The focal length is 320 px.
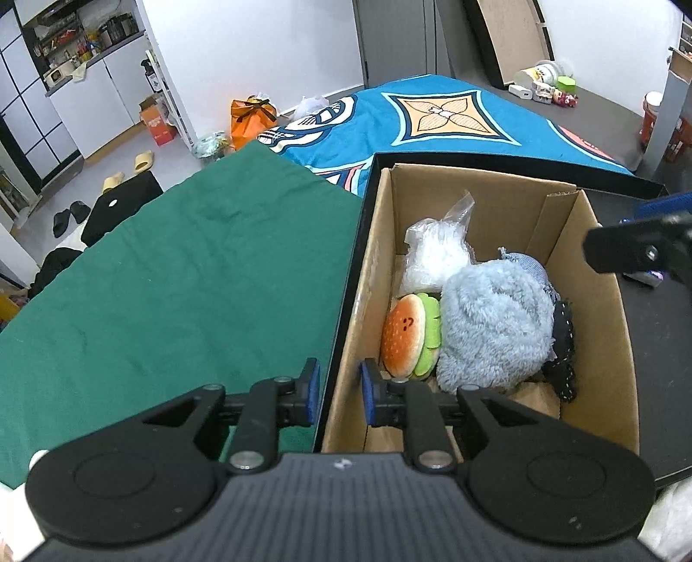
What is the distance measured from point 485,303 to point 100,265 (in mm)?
487

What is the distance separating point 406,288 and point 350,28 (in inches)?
62.92

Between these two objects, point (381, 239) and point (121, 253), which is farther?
point (121, 253)

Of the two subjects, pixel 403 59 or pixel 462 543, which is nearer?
pixel 462 543

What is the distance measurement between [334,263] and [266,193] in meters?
0.16

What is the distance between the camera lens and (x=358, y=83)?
4.801 feet

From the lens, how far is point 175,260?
353mm

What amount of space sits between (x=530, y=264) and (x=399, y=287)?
0.344ft

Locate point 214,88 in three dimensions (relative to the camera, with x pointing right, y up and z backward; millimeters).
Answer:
(-537, 847, -1093)

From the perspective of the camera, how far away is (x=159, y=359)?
0.28 meters

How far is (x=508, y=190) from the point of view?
20.4 centimetres

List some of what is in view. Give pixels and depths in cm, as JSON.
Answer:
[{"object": "burger plush", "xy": [409, 335], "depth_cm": 19.6}, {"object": "green cloth", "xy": [173, 281], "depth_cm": 33.4}, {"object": "cardboard box", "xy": [606, 311], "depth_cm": 14.4}, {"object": "fluffy light-blue plush", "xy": [493, 329], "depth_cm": 16.5}, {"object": "blue patterned bedspread", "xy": [433, 117], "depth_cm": 44.1}]

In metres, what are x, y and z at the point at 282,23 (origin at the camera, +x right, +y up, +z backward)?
(-0.256, 1.151, -1.024)

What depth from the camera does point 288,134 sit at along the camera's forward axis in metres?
0.47

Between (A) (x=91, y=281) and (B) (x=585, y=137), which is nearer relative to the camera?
(A) (x=91, y=281)

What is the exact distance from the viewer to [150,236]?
0.39 metres

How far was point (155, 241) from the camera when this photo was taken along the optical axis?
380mm

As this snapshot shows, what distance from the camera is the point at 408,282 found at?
0.23m
